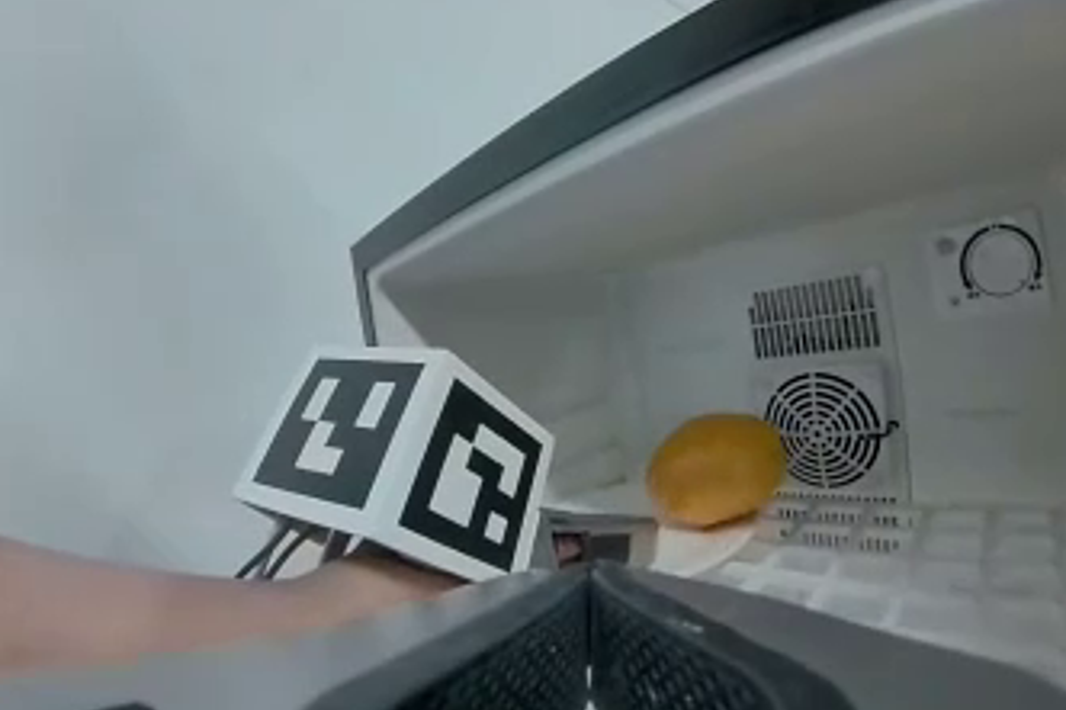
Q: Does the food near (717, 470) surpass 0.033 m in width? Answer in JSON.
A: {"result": true}
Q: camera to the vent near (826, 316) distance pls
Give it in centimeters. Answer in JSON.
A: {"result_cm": 29.2}
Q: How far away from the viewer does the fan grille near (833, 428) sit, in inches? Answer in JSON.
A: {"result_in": 11.1}
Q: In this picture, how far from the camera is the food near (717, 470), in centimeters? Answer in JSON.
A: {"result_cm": 25.6}
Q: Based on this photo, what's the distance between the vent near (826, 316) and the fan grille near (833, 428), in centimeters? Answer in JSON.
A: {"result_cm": 7.1}
